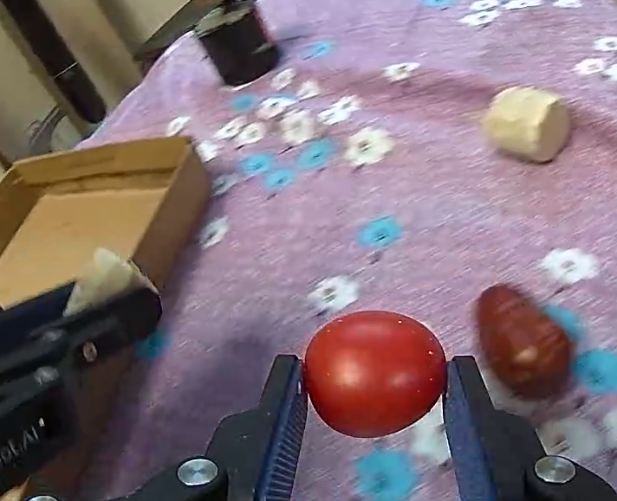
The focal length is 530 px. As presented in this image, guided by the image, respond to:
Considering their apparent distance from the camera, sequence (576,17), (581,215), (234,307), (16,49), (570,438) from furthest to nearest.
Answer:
(16,49) → (576,17) → (234,307) → (581,215) → (570,438)

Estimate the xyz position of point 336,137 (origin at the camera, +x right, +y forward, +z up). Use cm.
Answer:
(1.6, 30.5, 6.6)

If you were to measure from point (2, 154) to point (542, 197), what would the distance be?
2.13 metres

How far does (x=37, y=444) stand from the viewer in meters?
0.11

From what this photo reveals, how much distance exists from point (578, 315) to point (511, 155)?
0.09 metres

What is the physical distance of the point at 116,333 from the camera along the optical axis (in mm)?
168

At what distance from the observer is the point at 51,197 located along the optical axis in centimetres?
40.5

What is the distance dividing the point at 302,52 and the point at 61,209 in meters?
0.23

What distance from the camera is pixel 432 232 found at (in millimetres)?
237

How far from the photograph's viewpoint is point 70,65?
68.21 inches

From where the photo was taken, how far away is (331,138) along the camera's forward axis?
1.008ft

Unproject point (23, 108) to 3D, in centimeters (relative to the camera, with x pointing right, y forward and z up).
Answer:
(-119.3, 193.1, 56.8)

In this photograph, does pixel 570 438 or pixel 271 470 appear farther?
pixel 570 438

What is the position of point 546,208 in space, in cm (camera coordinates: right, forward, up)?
(10.4, 21.7, 1.8)

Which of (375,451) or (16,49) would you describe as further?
(16,49)

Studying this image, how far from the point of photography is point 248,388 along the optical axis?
224 millimetres

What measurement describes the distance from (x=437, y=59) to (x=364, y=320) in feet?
0.86

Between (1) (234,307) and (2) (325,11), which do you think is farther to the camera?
(2) (325,11)

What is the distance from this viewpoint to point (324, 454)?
0.624 ft

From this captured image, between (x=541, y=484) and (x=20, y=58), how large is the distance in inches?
90.58

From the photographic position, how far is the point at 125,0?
1886mm

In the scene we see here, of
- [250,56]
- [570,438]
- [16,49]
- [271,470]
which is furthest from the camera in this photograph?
[16,49]

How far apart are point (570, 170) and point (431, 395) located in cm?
16.4
